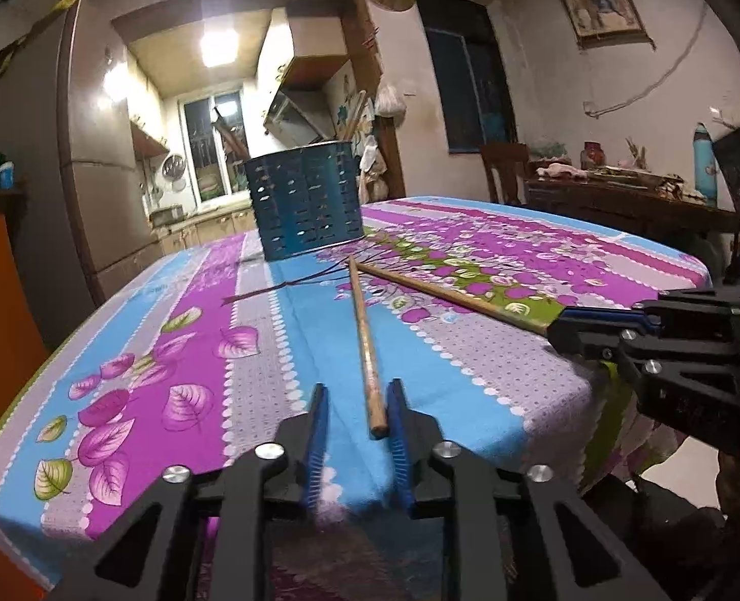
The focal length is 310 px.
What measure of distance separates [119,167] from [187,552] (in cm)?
133.9

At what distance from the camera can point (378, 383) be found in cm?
14.4

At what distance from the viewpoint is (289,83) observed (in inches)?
74.73

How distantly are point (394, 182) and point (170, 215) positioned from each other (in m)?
2.213

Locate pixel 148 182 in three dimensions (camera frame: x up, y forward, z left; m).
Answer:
(1.361, 2.687, 2.462)

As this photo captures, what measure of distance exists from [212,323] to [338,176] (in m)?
0.258

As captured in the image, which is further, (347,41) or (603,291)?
(347,41)

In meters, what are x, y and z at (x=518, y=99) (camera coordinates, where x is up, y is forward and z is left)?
(1.611, 1.917, -1.205)

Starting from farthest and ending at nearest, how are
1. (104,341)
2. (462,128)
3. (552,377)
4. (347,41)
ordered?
1. (462,128)
2. (347,41)
3. (104,341)
4. (552,377)

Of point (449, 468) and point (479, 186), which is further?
point (479, 186)

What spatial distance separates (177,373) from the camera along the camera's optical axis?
0.582 ft

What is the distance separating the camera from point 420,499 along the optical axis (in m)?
0.063

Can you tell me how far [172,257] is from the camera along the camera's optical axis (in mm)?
674

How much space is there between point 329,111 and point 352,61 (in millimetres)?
714

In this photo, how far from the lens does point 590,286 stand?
206 millimetres

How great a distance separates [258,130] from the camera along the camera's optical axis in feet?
10.309

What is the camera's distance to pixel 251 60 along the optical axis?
236.4 cm

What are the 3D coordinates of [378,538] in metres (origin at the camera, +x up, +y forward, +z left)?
(-0.087, 0.090, -0.004)

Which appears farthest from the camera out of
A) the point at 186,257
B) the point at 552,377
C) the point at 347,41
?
the point at 347,41

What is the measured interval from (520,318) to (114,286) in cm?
104.6

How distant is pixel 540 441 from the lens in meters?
0.107

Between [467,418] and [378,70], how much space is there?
72.54 inches

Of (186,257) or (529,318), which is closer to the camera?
(529,318)
